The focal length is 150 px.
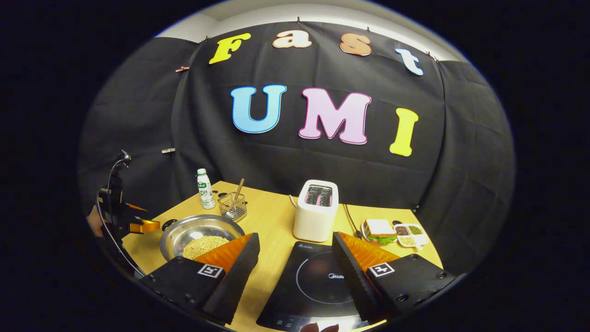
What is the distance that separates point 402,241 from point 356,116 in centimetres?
71.1

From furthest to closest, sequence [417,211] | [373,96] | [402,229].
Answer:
[417,211] → [373,96] → [402,229]

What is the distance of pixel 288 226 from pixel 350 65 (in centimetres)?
101.4

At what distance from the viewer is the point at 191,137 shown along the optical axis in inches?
30.03

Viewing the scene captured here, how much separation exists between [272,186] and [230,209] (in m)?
0.420

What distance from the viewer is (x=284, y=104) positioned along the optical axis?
0.759 metres

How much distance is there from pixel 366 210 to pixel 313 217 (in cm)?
39.0

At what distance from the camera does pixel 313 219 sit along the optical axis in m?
0.419

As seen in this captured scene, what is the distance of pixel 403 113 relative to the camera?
0.647 meters

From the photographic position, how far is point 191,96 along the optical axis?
2.163 ft

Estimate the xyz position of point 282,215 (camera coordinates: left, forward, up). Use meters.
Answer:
(0.056, 0.616, -0.224)

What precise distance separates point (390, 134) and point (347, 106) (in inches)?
12.06

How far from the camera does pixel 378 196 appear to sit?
2.685ft

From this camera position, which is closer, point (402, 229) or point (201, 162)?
point (402, 229)

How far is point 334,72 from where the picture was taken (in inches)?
25.98

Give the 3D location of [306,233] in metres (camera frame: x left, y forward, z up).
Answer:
(-0.036, 0.449, -0.237)

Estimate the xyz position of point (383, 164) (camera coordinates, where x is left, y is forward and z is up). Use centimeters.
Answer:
(-50.7, 75.9, 3.5)

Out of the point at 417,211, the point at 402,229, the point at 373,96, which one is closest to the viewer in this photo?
the point at 402,229

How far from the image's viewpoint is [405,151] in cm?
70.9

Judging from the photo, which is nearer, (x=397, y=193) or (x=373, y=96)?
(x=373, y=96)

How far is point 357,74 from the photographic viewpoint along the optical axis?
0.636m

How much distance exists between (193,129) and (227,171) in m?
0.390

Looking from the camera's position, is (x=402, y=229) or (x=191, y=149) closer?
(x=402, y=229)
